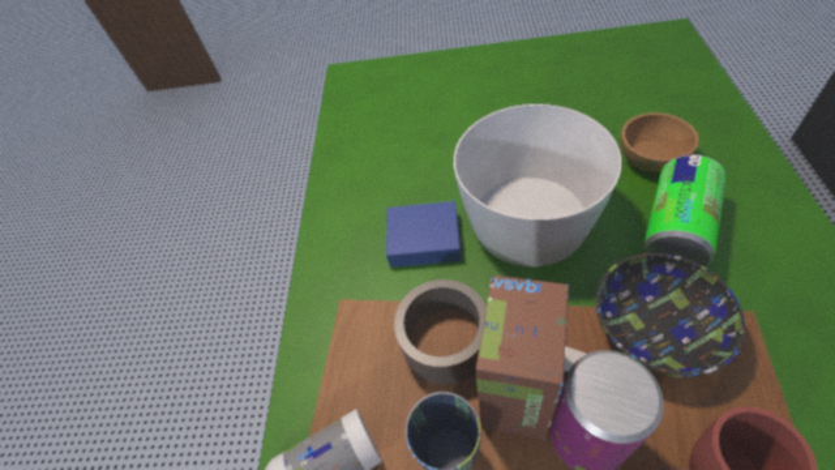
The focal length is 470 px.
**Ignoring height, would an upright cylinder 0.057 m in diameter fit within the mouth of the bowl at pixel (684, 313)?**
yep

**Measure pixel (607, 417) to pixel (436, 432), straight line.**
0.173 m

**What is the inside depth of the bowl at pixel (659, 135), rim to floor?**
0.033 m

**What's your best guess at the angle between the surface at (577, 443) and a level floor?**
90 deg

